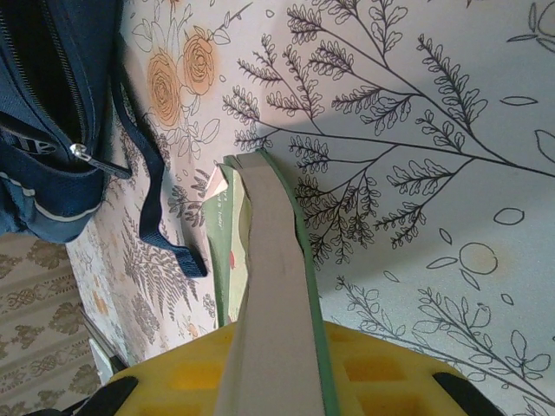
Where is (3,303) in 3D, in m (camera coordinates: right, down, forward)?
(-0.490, 0.170, 0.593)

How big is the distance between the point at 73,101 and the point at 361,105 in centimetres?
20.0

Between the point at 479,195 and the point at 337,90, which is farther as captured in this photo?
the point at 337,90

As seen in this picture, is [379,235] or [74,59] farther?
[74,59]

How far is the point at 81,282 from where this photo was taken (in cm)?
56.4

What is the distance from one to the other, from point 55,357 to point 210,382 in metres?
0.764

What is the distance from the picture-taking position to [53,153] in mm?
251

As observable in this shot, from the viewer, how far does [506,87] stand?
0.242 feet

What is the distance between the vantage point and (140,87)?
20.8cm

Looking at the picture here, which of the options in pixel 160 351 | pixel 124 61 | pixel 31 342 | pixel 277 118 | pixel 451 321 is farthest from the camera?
pixel 31 342

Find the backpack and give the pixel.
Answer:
(48,113)

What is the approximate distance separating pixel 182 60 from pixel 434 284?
0.491ft

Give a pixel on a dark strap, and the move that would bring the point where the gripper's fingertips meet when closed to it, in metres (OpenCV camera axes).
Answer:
(152, 191), offset (-0.079, -0.046, 0.112)

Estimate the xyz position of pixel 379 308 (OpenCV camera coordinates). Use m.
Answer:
(0.034, 0.035, 0.115)

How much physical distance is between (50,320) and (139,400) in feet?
2.437

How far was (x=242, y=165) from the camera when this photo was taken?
4.96 inches

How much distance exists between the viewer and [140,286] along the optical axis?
1.049 feet

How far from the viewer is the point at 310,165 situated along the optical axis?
12.2 cm

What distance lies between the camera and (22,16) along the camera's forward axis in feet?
0.572
